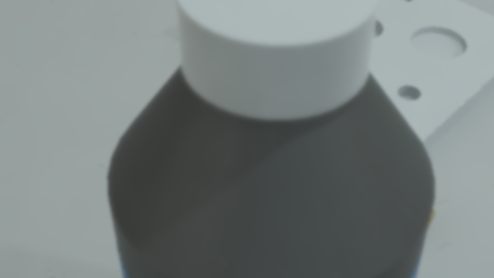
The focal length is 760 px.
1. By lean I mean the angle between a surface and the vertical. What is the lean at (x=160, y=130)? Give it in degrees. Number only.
34
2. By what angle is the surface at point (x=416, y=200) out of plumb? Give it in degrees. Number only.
34
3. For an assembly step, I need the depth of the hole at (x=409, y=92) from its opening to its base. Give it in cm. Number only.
0.5
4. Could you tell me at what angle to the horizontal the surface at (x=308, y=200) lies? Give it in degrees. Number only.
56
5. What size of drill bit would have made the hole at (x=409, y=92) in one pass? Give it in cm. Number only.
0.9
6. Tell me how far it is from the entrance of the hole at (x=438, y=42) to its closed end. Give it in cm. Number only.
0.3
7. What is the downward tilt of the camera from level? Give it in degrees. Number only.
42
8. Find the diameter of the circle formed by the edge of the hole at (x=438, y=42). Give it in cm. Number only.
2.2
